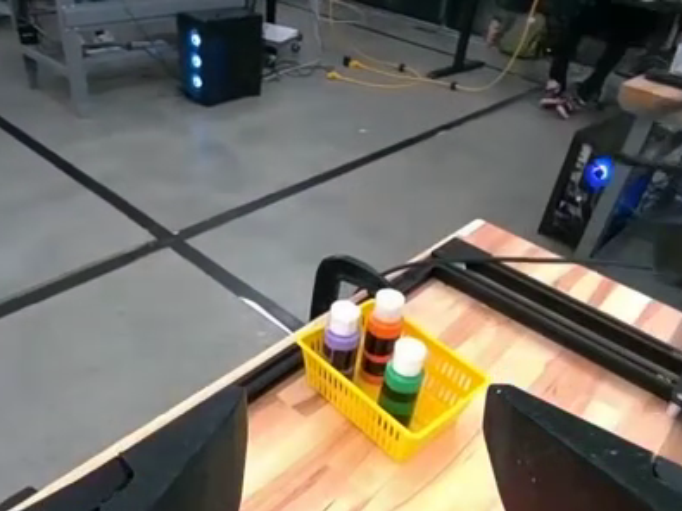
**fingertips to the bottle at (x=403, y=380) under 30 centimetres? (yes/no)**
No.

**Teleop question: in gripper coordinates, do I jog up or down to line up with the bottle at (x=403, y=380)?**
Down.

